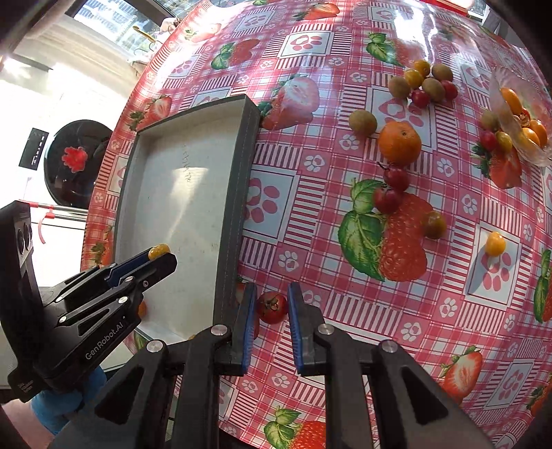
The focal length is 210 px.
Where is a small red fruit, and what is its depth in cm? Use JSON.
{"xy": [420, 98], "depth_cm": 13.7}
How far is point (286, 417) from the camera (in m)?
0.173
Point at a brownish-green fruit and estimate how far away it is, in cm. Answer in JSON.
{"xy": [399, 88], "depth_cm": 14.3}
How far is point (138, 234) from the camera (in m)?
0.279
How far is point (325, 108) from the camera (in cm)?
19.0
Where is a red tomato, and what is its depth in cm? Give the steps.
Position in the image: (271, 304)
Opposite edges: (272, 291), (272, 324)
Apparent size = 324 - 291 = 33 px
Real size ≈ 2.1 cm
Depth = focal length × real size / apparent size = 210 × 2.1 / 33 = 13.4 cm
